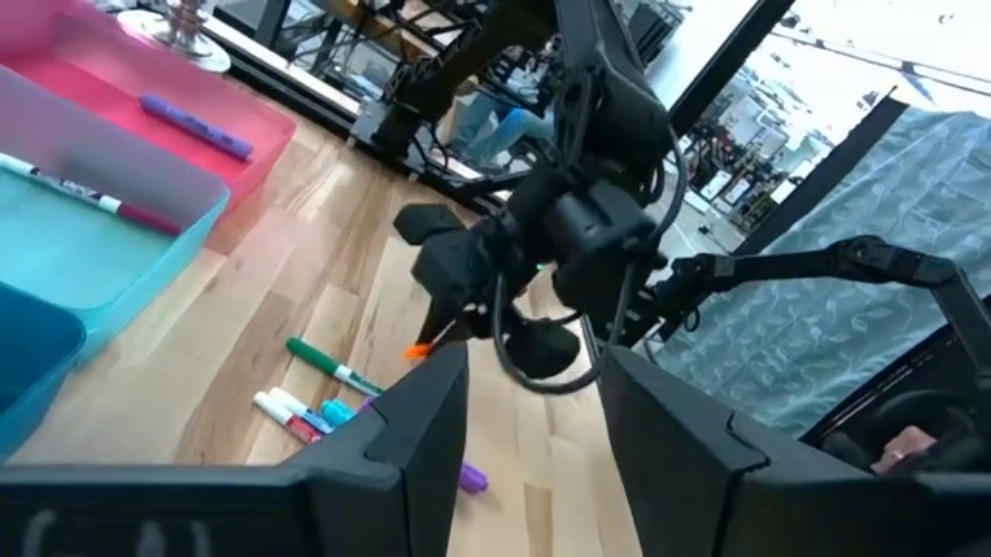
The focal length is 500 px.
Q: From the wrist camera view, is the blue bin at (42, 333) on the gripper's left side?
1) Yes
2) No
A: 1
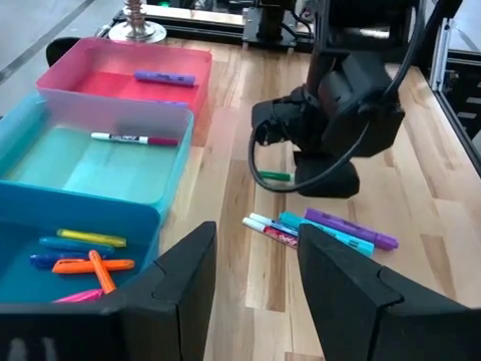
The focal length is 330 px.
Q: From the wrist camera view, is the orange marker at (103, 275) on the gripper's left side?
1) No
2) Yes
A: 2
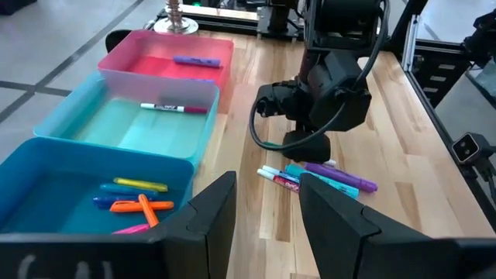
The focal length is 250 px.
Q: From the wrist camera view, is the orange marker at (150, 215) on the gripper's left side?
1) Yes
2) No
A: 1
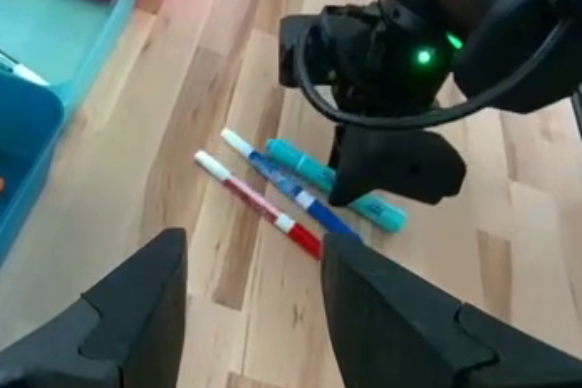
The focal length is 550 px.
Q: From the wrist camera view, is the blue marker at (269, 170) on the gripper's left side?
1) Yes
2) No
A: 2
